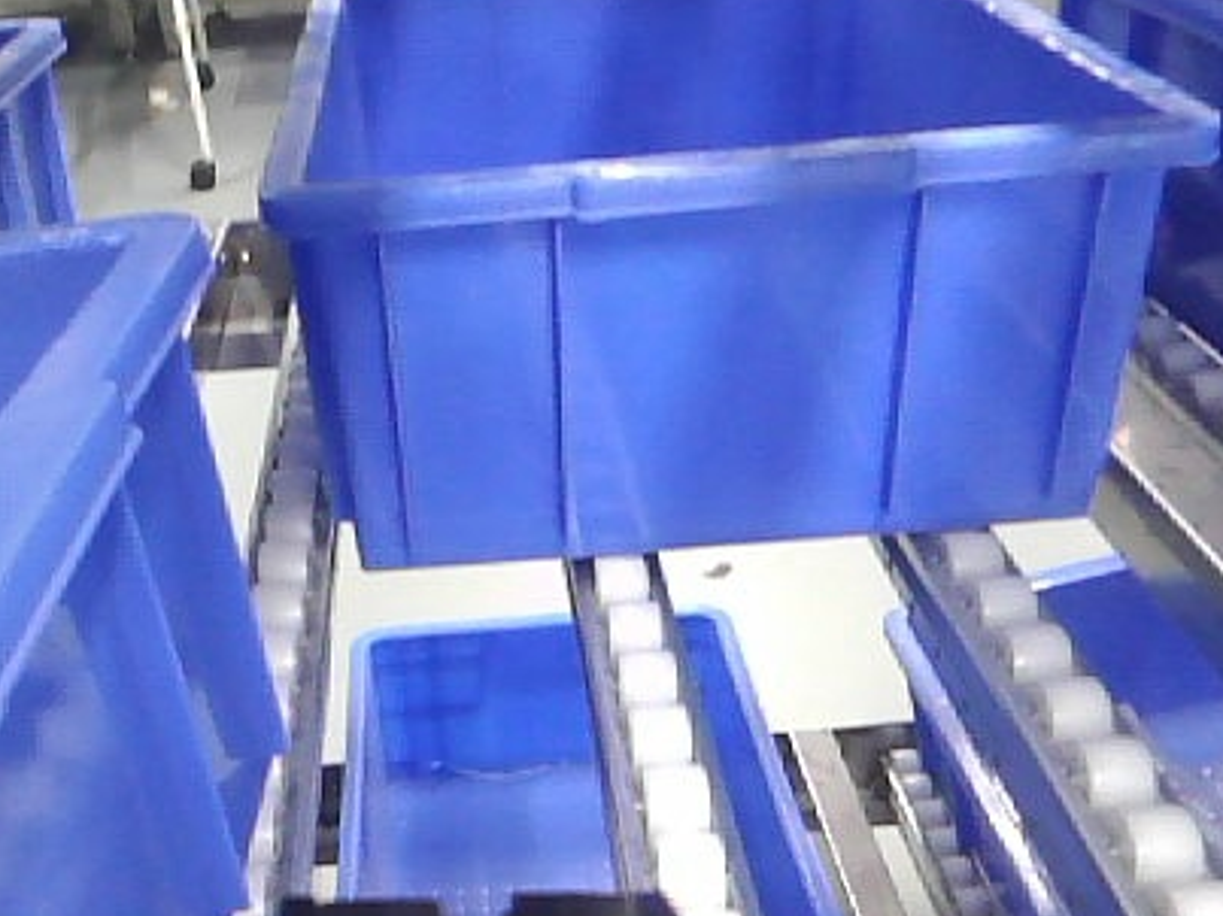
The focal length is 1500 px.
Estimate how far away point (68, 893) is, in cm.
30.6
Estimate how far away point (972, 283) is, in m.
0.573
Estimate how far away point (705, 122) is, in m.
0.916
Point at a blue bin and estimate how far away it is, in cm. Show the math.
Pixel: (653, 289)
Opposite edges: (297, 273), (1154, 211)
Size in the image = √((1154 - 297)² + (273 - 211)²) = 859 px
True size ≈ 31.8 cm
Depth = focal length × true size / size in the image = 1500 × 31.8 / 859 = 55.5 cm
